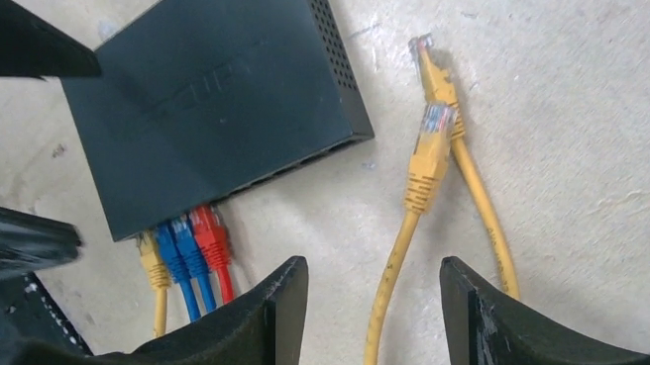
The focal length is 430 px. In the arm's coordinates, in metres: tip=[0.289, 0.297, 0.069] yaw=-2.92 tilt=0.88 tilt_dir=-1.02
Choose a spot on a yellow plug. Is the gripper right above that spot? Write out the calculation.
Yellow plug: pixel (147, 245)
Going straight down, the gripper lands at: (418, 276)
Gap right in the picture ≈ -0.152 m
Gap up in the picture ≈ 0.012 m
Picture right, in the arm's axes = (cos(yaw), sin(yaw)) = (cos(-2.92), sin(-2.92)) = (-0.976, -0.220)
Picture up, in the arm's axes = (-sin(yaw), cos(yaw)) = (0.220, -0.976)
Move = gap right · picture right + gap up · picture up = -0.152 · (-0.976, -0.220) + 0.012 · (0.220, -0.976) = (0.151, 0.022) m
Target = tip + move = (0.289, 0.297) + (0.151, 0.022) = (0.440, 0.319) m
Length of the move = √(0.151² + 0.022²) = 0.153 m
Lined up (within 0.02 m)? 0.153 ≥ 0.02, so no
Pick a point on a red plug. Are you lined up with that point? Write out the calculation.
Red plug: pixel (211, 233)
Going straight down, the gripper lands at: (418, 276)
Gap right in the picture ≈ -0.106 m
Gap up in the picture ≈ 0.019 m
Picture right, in the arm's axes = (cos(yaw), sin(yaw)) = (cos(-2.92), sin(-2.92)) = (-0.976, -0.220)
Picture up, in the arm's axes = (-sin(yaw), cos(yaw)) = (0.220, -0.976)
Move = gap right · picture right + gap up · picture up = -0.106 · (-0.976, -0.220) + 0.019 · (0.220, -0.976) = (0.108, 0.005) m
Target = tip + move = (0.289, 0.297) + (0.108, 0.005) = (0.397, 0.302) m
Length of the move = √(0.108² + 0.005²) = 0.108 m
Lined up (within 0.02 m)? 0.108 ≥ 0.02, so no
